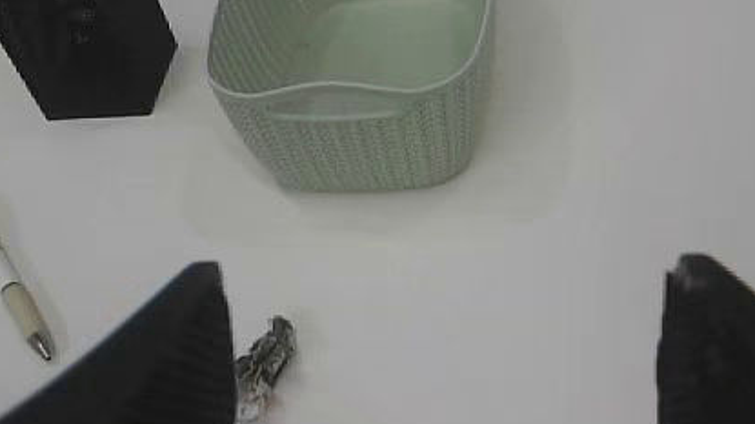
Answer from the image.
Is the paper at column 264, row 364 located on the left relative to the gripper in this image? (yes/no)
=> yes
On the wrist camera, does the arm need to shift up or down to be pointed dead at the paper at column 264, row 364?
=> It has to go down to point at the paper at column 264, row 364.
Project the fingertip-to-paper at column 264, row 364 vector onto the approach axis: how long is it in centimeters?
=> The paper at column 264, row 364 is 23.9 cm ahead.
